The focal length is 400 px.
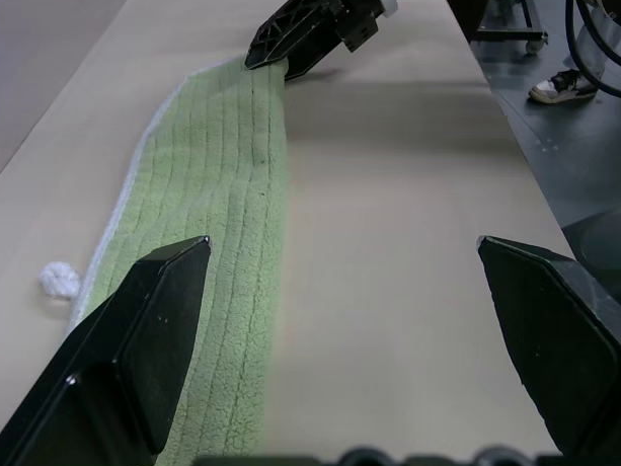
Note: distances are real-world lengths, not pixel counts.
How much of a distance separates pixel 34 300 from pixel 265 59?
0.220 meters

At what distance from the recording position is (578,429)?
2.63 inches

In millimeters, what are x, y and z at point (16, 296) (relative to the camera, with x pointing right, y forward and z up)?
(-168, 227, -36)

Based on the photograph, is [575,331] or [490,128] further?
[490,128]

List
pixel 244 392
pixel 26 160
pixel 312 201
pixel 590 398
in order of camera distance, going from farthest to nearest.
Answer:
pixel 26 160, pixel 312 201, pixel 244 392, pixel 590 398

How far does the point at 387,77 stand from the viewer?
1.090 feet

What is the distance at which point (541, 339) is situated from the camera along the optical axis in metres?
0.077

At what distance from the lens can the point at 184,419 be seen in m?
0.168

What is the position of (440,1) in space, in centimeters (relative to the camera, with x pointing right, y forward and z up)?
(14.0, 42.6, 25.1)

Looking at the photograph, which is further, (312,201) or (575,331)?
(312,201)

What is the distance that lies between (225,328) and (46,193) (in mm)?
190

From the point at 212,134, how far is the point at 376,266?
0.501 ft

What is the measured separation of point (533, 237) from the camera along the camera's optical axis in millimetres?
220

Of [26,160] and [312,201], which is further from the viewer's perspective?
[26,160]

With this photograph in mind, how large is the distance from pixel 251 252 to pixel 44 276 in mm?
124

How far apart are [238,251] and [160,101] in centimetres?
19.2

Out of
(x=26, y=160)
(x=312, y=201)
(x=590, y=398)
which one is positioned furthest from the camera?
(x=26, y=160)

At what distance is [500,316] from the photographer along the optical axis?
94 mm

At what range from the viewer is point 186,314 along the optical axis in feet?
0.281

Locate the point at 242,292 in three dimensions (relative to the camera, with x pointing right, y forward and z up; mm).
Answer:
(-35, 206, -30)

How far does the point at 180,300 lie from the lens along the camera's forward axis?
3.19 inches

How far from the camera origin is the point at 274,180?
9.76 inches

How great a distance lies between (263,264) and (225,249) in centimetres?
2.3
